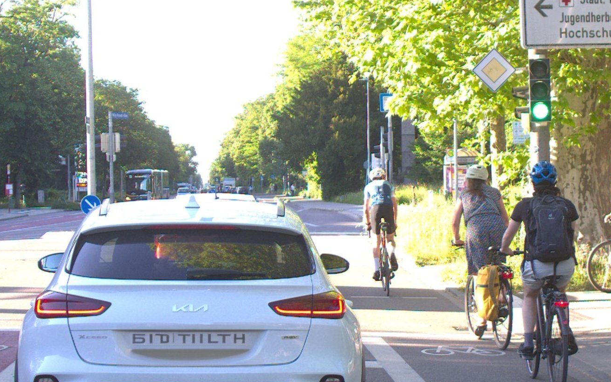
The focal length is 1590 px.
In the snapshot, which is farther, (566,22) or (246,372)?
(566,22)

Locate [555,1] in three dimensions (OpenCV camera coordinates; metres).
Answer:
(3.19, -2.40, 20.40)

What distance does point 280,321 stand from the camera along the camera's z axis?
24.9 feet

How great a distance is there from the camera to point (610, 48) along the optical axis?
67.3ft

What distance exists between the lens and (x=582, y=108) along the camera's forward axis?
21.6 m

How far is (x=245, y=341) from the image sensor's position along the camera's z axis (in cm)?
749

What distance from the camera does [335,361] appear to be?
7.68 m

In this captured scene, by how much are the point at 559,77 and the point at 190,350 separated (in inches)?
633

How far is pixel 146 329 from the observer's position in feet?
24.7

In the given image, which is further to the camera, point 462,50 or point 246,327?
point 462,50

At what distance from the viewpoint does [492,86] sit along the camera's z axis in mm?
21168

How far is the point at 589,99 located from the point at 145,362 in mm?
17443

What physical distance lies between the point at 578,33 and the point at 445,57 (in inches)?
92.3

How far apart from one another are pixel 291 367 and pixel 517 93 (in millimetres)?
15311

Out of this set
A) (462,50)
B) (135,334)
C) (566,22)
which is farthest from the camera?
(462,50)

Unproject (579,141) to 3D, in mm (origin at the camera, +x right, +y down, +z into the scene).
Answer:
(4098, -733, 23954)

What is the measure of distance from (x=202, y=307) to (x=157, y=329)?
0.24 metres

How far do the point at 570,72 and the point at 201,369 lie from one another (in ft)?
50.8

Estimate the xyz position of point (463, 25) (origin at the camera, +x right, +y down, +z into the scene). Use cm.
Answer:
(221, -230, 2239)

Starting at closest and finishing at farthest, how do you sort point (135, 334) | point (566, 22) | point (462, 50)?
point (135, 334) < point (566, 22) < point (462, 50)

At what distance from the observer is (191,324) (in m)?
7.54

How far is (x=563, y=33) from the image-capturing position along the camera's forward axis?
2037cm

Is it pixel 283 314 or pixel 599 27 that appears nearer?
pixel 283 314
